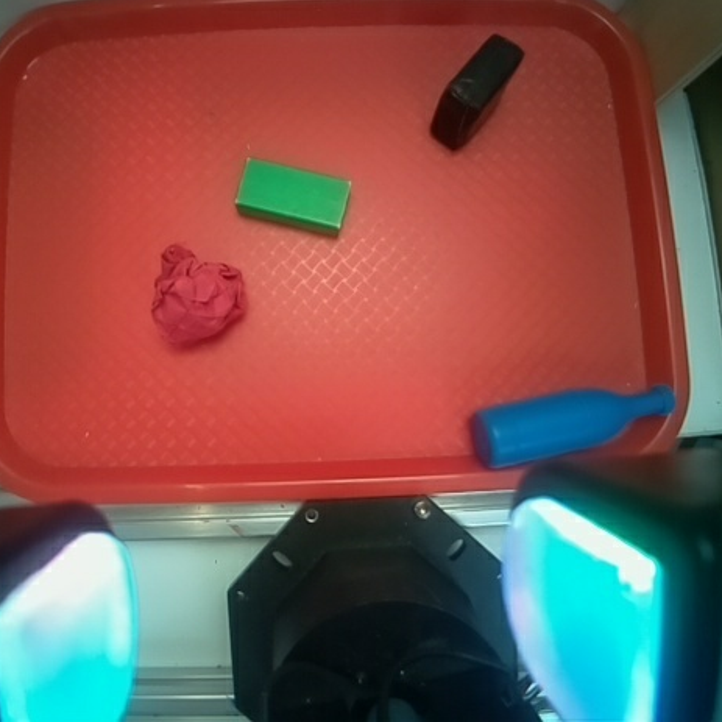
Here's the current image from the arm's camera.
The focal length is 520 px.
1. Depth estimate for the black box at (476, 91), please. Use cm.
It's roughly 27.1 centimeters from the lens.
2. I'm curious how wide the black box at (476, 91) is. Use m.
0.025 meters wide.
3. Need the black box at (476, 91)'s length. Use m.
I make the black box at (476, 91) about 0.063 meters.
